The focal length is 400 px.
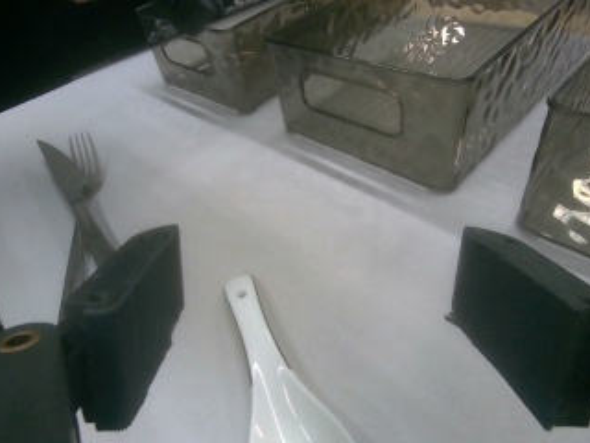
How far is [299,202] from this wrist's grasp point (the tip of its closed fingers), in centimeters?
16.1

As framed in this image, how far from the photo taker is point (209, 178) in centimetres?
30.7

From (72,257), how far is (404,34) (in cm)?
36.3

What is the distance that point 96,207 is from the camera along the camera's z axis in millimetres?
303

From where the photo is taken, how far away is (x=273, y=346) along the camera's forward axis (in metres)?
0.193

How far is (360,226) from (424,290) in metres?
0.058

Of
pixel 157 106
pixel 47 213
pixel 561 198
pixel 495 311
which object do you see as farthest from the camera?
pixel 157 106

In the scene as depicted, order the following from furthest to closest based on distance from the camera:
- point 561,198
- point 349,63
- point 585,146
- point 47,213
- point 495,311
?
point 47,213 > point 349,63 > point 561,198 > point 585,146 > point 495,311

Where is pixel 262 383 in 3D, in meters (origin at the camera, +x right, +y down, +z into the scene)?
(-0.015, 0.073, 0.180)

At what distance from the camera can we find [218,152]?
331 mm

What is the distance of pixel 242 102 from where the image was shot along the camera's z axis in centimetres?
36.1

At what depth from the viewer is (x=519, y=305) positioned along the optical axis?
8.1 cm

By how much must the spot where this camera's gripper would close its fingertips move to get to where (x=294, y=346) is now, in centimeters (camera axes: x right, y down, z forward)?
(-0.6, 5.5, 8.6)

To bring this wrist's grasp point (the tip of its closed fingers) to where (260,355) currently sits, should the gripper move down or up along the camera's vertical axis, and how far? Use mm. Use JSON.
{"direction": "down", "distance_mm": 57}

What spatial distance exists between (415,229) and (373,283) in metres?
0.046

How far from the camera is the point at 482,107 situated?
0.229 metres

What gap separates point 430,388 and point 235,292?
0.355ft

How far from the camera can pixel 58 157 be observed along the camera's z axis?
339 mm

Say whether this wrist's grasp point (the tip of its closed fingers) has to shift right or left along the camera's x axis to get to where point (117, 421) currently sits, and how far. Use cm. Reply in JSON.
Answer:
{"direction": "left", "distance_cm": 3.5}

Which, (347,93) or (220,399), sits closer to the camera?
(220,399)

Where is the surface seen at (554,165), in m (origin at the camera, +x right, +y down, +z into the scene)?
(0.121, -0.026, 0.190)

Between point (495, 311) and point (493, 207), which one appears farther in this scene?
point (493, 207)

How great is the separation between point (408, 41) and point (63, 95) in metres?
0.396

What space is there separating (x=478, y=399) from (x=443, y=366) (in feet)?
0.060

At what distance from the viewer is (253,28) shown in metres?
0.327

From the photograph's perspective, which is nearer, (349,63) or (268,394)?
(268,394)

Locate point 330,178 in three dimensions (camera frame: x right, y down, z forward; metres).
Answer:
(0.025, -0.031, 0.285)
